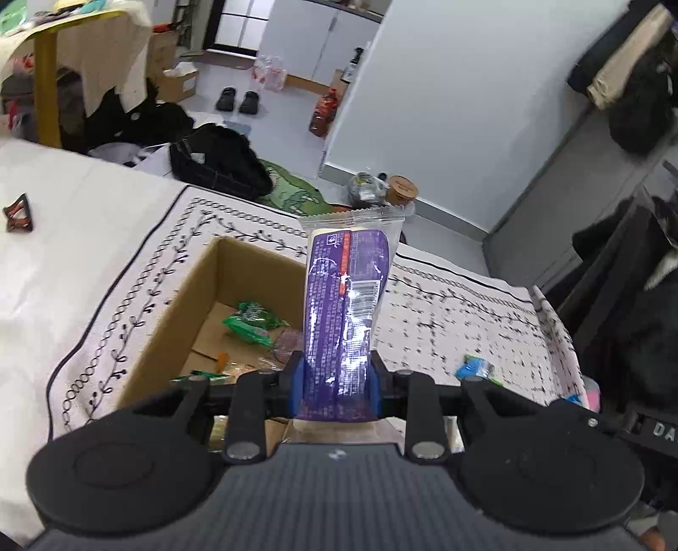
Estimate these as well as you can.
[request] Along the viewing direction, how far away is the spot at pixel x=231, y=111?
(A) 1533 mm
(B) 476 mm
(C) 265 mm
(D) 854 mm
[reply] (A) 1533 mm
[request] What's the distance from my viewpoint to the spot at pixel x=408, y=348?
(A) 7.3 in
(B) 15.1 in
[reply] (B) 15.1 in
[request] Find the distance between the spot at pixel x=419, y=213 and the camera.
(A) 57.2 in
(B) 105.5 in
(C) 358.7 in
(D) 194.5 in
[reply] (A) 57.2 in
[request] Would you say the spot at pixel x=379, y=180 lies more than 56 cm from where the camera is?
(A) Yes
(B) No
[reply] (A) Yes
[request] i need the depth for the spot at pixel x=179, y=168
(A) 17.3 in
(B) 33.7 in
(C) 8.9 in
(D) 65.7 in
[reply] (B) 33.7 in
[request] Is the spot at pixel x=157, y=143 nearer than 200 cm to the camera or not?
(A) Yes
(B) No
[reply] (A) Yes
